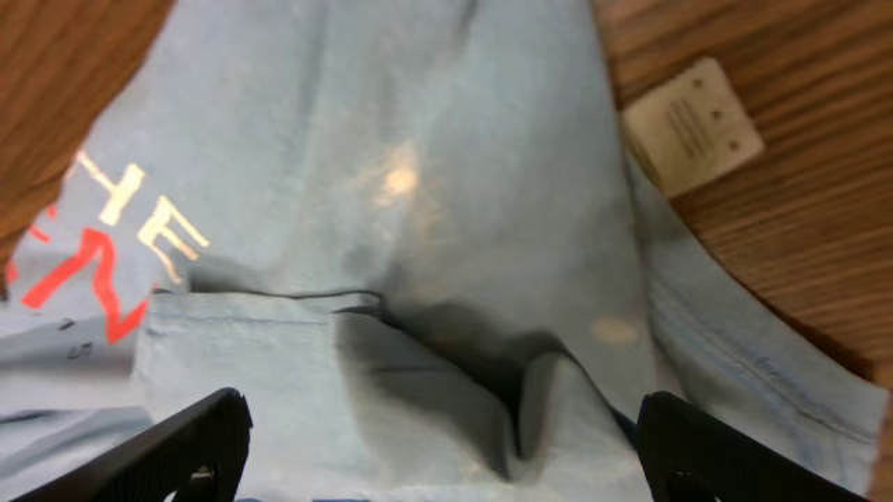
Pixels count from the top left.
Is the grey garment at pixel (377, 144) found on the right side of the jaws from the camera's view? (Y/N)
N

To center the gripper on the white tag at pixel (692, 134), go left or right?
right

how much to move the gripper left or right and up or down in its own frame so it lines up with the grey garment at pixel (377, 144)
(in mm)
20 left; 43 up

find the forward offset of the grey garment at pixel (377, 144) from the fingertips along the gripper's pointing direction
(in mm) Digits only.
65

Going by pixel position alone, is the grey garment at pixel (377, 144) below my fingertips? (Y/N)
N

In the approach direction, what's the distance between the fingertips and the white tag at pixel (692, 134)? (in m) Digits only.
0.043

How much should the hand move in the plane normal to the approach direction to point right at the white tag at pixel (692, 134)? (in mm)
63 right; 50 up

